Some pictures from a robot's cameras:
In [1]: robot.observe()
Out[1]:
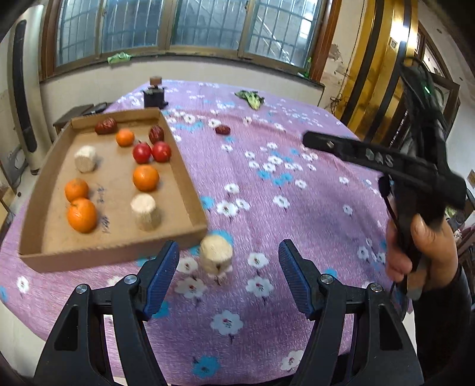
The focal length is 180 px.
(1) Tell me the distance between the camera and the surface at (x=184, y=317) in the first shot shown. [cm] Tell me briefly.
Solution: 12 cm, roughly.
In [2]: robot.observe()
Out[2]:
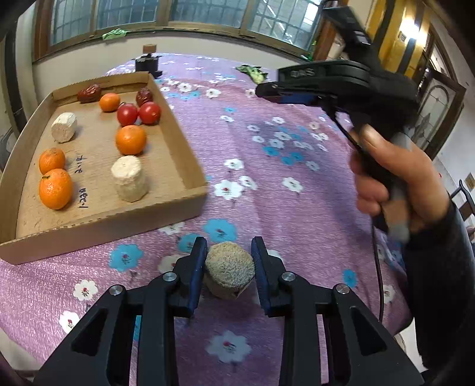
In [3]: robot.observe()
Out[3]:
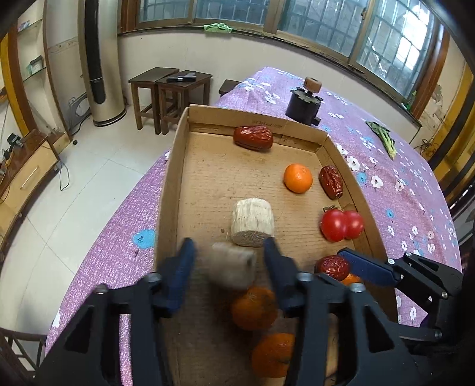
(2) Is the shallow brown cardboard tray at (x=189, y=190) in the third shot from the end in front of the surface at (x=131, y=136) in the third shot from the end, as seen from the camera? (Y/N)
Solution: Y
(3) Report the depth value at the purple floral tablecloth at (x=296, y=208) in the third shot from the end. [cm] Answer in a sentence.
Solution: I'd estimate 25 cm.
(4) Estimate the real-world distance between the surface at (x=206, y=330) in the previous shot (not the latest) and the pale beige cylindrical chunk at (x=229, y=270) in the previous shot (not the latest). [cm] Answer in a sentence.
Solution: I get 5 cm.
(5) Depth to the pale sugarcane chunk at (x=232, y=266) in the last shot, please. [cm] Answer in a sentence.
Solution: It's roughly 12 cm from the lens.
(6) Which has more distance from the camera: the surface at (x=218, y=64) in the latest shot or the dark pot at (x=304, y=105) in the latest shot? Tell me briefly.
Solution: The surface at (x=218, y=64) in the latest shot, by depth.
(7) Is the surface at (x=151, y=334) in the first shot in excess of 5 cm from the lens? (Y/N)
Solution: Y
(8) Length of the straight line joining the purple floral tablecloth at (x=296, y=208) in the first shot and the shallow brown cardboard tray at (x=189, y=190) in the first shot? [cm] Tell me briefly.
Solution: About 15 cm.
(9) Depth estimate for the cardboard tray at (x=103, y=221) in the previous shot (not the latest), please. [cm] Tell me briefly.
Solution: Approximately 9 cm.
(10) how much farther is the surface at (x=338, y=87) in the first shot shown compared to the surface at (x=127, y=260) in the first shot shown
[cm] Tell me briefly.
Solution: Estimated 110 cm.
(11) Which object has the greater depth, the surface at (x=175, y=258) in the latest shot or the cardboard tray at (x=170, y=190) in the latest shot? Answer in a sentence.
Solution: The cardboard tray at (x=170, y=190) in the latest shot, it's more distant.
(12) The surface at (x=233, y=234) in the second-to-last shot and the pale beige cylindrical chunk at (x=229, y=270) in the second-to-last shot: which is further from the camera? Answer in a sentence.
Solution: The surface at (x=233, y=234) in the second-to-last shot is further away.
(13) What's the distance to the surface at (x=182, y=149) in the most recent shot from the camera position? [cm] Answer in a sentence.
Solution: It's about 18 cm away.
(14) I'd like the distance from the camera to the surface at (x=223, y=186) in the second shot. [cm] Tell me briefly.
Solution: Depth: 18 cm.
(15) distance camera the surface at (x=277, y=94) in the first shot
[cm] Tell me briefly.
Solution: About 134 cm from the camera.
